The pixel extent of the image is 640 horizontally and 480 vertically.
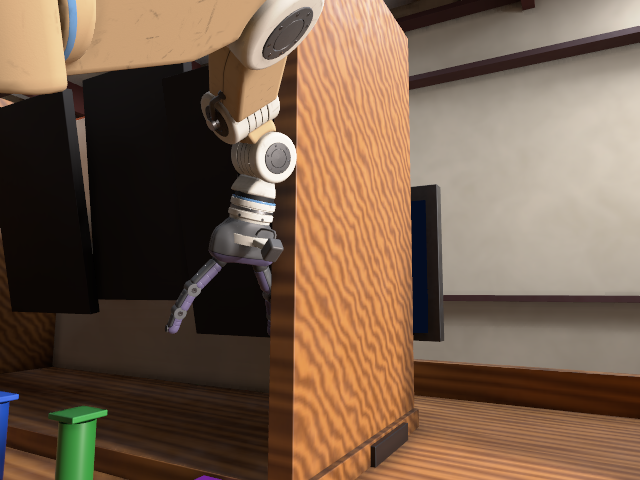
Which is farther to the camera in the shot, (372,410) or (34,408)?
(34,408)

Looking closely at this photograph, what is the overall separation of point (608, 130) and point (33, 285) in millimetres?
4010

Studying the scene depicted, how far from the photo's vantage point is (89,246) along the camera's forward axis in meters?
1.314

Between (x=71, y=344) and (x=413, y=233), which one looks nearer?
(x=413, y=233)

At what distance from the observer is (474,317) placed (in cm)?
404.1

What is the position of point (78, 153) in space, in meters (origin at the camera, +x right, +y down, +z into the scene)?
(-0.664, -0.238, 1.299)

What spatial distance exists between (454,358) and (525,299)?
816mm

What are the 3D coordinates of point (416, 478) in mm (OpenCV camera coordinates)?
(155, 384, 761)

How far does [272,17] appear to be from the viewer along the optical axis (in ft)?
1.171

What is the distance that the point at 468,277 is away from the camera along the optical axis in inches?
161.41

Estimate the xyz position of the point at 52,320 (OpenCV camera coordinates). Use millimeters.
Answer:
(-941, 283, 1661)

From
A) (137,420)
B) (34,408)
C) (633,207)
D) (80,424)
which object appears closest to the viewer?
(80,424)

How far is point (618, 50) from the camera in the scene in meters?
3.744

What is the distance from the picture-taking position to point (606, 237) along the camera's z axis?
3645mm

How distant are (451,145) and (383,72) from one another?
3497 mm

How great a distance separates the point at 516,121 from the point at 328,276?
3871mm

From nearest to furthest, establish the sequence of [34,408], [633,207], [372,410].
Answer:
1. [372,410]
2. [34,408]
3. [633,207]

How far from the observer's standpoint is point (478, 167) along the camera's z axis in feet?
13.651

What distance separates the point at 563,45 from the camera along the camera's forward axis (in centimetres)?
375.3

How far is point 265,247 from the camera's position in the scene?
0.573 metres

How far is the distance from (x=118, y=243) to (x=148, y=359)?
38.8cm

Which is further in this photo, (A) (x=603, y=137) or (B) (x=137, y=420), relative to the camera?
(A) (x=603, y=137)

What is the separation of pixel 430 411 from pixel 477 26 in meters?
4.071
